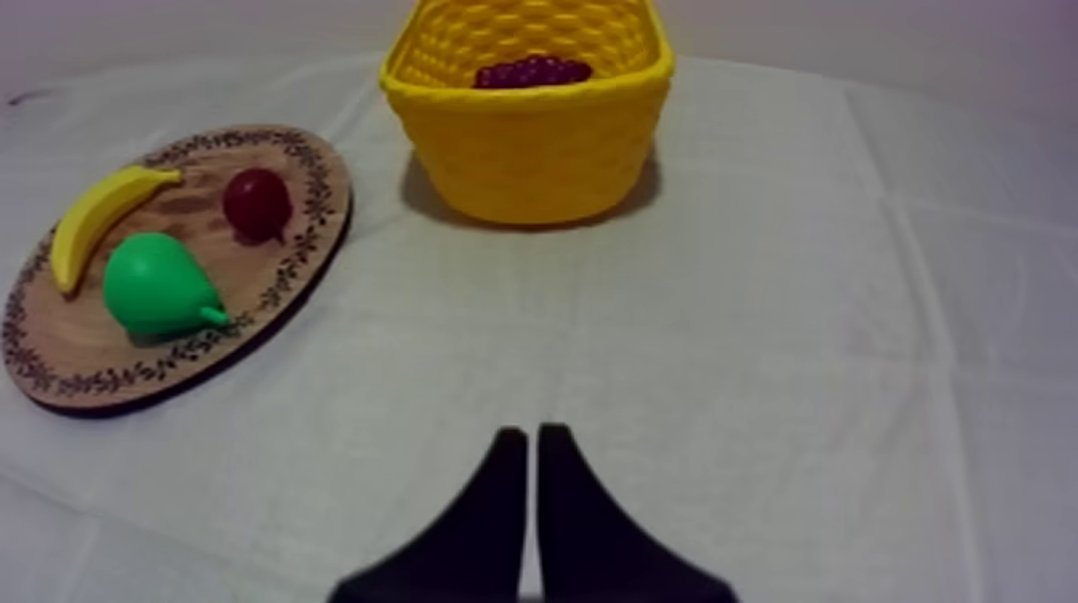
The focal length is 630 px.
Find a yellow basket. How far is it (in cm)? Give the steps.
Location: (528, 143)
Endpoints: (395, 113), (660, 113)
Span in pixels = 660 - 395 = 265 px
Real span ≈ 15.7 cm
Depth = focal length · real span / span in pixels = 630 · 15.7 / 265 = 37.3 cm
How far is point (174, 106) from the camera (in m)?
0.564
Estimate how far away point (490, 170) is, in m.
0.364
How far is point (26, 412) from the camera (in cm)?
29.3
